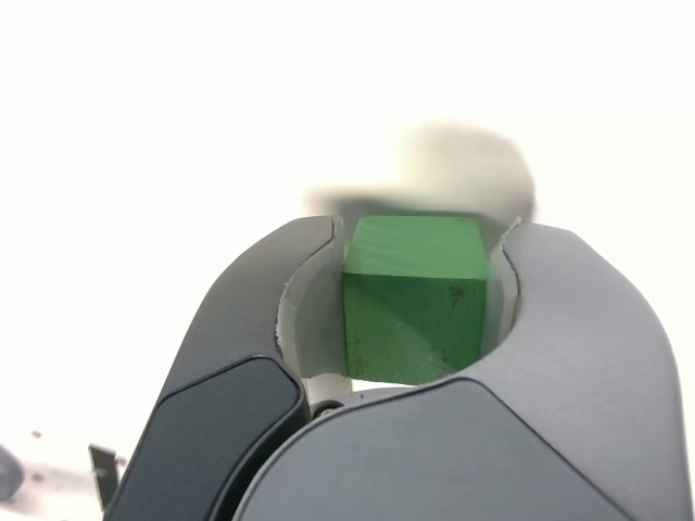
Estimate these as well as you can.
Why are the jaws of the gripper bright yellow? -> The jaws of the gripper are grey, not yellow.
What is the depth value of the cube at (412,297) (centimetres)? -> 11.2 cm
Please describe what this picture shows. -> A grey two-fingered gripper holds a green block between its jaws above a bright white surface, on which a blurred shadow is visible.
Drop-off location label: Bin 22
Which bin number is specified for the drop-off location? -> Bin 22
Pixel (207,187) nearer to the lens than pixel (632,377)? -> No
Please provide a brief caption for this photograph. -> Gripper holding a green block
